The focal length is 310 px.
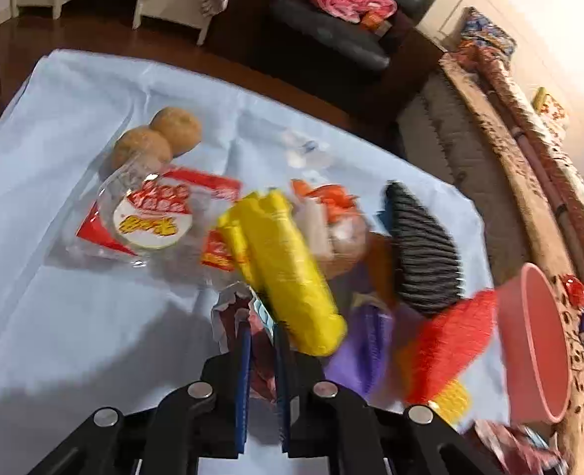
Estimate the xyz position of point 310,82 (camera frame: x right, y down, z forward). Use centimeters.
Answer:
(9.5, -68.1, 122.9)

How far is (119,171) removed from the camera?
14.3cm

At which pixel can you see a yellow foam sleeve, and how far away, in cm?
(291,276), 14.8 cm

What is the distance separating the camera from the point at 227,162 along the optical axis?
218 millimetres

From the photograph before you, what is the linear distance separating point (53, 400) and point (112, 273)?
3.03 inches

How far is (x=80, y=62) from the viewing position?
0.182 m

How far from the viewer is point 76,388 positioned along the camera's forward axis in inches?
4.24

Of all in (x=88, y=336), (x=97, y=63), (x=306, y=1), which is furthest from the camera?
(x=306, y=1)

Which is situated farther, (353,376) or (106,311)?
(353,376)

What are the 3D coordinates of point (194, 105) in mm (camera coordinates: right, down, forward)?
(-75, -105, 218)

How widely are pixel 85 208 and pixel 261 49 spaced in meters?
1.258

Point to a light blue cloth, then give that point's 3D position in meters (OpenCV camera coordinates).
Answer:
(17, 266), at (-0.149, 0.013, 0.117)

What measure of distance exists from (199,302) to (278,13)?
1247 millimetres

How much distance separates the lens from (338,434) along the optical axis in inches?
2.42

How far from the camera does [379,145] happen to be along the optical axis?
4.270 feet

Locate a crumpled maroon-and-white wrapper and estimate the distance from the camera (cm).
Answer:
[234,316], 12.6 cm

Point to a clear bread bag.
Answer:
(147,221)

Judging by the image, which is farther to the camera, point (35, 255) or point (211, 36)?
point (211, 36)

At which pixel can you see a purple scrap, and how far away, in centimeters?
(366, 351), 16.9 centimeters

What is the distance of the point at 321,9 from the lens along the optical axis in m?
1.052

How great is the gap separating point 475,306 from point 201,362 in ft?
0.578

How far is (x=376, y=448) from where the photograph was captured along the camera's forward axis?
0.182 ft
